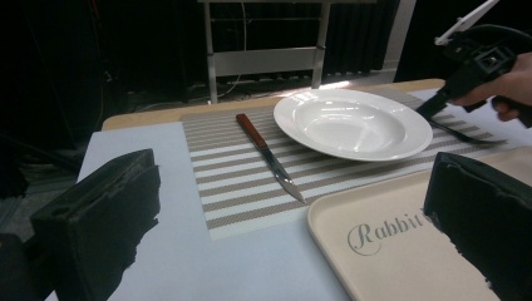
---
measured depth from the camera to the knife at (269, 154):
13.9 inches
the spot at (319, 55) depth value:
71.9 inches
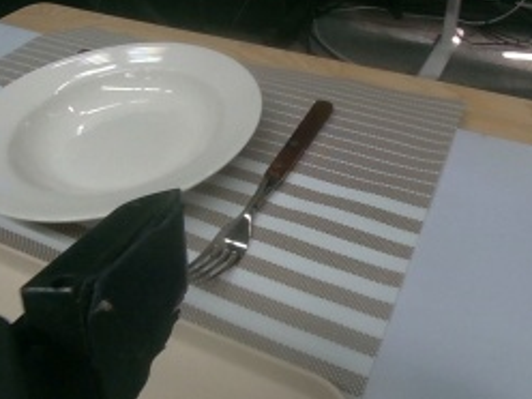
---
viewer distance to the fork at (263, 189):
13.1 inches
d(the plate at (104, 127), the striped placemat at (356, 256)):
9.2 inches
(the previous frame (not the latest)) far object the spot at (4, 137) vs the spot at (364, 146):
the spot at (4, 137)
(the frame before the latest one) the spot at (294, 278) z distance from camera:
8.6 inches
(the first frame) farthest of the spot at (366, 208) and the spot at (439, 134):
the spot at (439, 134)
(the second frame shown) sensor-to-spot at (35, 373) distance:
2.7 inches
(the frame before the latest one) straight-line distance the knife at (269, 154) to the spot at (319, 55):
64.8 inches
